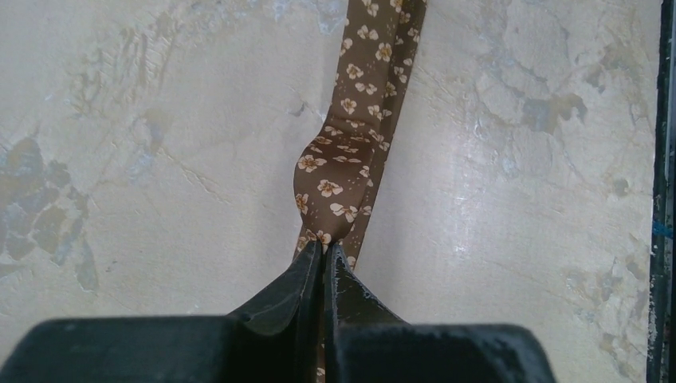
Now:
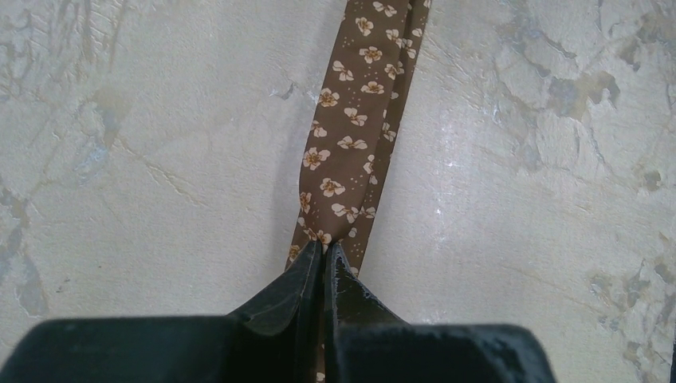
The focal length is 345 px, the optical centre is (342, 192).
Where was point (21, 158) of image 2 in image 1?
[86, 162]
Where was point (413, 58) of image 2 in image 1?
[404, 83]
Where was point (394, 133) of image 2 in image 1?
[388, 144]
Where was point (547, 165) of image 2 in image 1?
[523, 172]
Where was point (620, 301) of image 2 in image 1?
[595, 295]
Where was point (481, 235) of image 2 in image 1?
[464, 232]
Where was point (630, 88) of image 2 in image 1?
[597, 107]
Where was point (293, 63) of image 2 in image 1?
[305, 87]
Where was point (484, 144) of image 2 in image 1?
[466, 154]
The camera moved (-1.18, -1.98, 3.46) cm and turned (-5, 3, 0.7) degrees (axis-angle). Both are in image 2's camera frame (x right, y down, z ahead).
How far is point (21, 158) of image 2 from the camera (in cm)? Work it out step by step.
In image 1: (86, 162)
Lens distortion: small
Corrected for the turn = (86, 162) rotated by (5, -3, -0.7) degrees = (53, 133)
Disparity in x = 53 - 21 = 32 px
Pixels from centre = 53 - 342 = -289 px
Depth = (focal length × move right - pixels from centre × move ahead) / disparity = (345 × (-1.18) - (-289) × 3.46) / 32 = (-407.1 - (-999.94)) / 32 = 592.84 / 32 = 18.5 cm
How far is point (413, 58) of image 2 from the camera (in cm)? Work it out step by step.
In image 1: (404, 83)
Lens distortion: small
Corrected for the turn = (404, 83) rotated by (5, -3, -0.7) degrees = (386, 49)
Disparity in x = 386 - 413 = -27 px
Pixels from centre = 386 - 342 = 44 px
Depth = (focal length × move right - pixels from centre × move ahead) / disparity = (345 × (-1.18) - 44 × 3.46) / (-27) = (-407.1 - 152.24) / (-27) = -559.34 / (-27) = 20.7 cm
